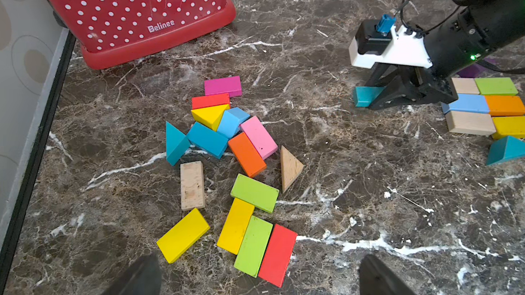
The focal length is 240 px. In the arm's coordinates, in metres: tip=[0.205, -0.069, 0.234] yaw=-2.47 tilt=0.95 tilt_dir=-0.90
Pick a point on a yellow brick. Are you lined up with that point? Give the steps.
Yellow brick: at (191, 228)
Spot straight below the gripper: (256, 265)
Offset right in the picture: about -0.082 m
Offset up in the picture: about 0.040 m
Picture right, in the arm's axes = (cos(yaw), sin(yaw)) = (cos(-2.47), sin(-2.47)) = (-0.783, -0.622)
Picture up, in the arm's axes = (-sin(yaw), cos(yaw)) = (0.622, -0.783)
Move = offset right * picture right + offset up * picture up = -0.082 * (-0.783, -0.622) + 0.040 * (0.622, -0.783) = (0.089, 0.020) m
Target = tip + move = (0.205, -0.069) + (0.089, 0.020) = (0.294, -0.049) m
Distance to move = sqrt(0.089^2 + 0.020^2) = 0.091 m
Lined up (within 0.02 m)? 0.091 >= 0.02, so no
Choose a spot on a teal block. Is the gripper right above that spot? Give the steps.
Teal block: at (509, 148)
Spot straight below the gripper: (256, 265)
Offset right in the picture: about 0.350 m
Offset up in the picture: about 0.133 m
Picture right, in the arm's axes = (cos(yaw), sin(yaw)) = (cos(-2.47), sin(-2.47)) = (-0.783, -0.622)
Picture up, in the arm's axes = (-sin(yaw), cos(yaw)) = (0.622, -0.783)
Move = offset right * picture right + offset up * picture up = 0.350 * (-0.783, -0.622) + 0.133 * (0.622, -0.783) = (-0.191, -0.322) m
Target = tip + move = (0.205, -0.069) + (-0.191, -0.322) = (0.014, -0.391) m
Distance to move = sqrt((-0.191)^2 + (-0.322)^2) = 0.374 m
Lined up (within 0.02 m)? 0.374 >= 0.02, so no
